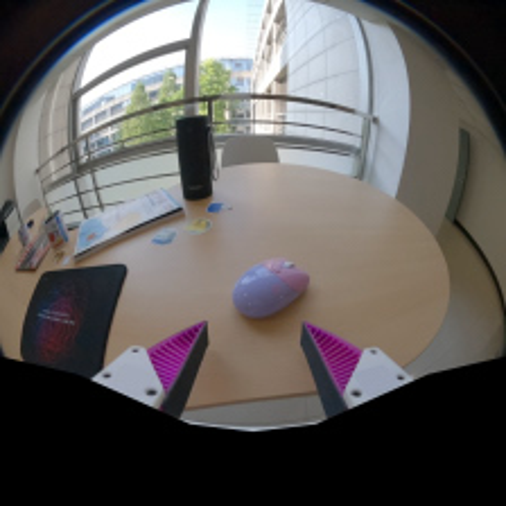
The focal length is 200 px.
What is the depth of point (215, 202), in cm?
45.4
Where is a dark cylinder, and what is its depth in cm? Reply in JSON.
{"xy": [193, 134], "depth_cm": 37.0}
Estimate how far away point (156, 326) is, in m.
0.20
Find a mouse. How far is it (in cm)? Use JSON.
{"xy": [272, 285], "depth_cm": 21.0}
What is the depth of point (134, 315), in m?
0.21
